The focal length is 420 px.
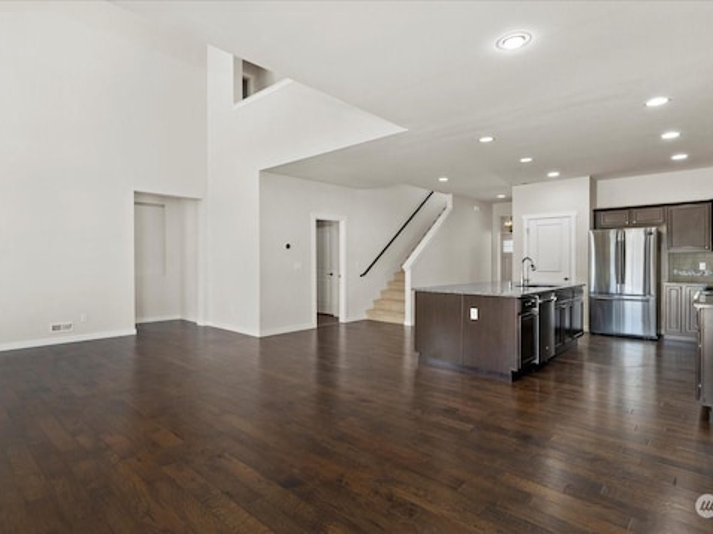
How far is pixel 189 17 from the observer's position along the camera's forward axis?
8.01ft

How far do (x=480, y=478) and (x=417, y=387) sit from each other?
1.72 meters

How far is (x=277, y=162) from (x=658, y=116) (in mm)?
4649

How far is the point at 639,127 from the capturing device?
4690mm

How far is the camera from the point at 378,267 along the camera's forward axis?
29.9 feet

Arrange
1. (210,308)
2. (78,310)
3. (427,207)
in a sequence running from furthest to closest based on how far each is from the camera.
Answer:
(427,207) > (210,308) > (78,310)

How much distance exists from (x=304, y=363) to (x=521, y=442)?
109 inches

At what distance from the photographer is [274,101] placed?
6.38 metres

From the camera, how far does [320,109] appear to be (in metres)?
5.54

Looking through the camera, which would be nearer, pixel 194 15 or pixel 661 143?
pixel 194 15

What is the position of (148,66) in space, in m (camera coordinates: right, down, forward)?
(-3.60, -3.46, 7.13)

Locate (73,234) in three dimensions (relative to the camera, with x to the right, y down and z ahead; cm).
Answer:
(-438, -51, 634)

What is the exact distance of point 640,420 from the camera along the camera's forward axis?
3406mm

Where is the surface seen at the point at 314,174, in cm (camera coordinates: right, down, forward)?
(-72, -155, 711)

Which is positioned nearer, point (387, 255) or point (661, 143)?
point (661, 143)

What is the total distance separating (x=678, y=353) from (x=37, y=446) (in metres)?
7.05

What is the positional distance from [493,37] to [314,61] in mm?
1219

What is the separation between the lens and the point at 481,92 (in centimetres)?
373

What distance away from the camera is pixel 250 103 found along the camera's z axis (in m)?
6.89

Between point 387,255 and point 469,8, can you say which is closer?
point 469,8

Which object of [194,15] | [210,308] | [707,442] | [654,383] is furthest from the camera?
[210,308]

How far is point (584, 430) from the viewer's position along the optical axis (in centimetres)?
319

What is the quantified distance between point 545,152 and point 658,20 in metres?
3.19
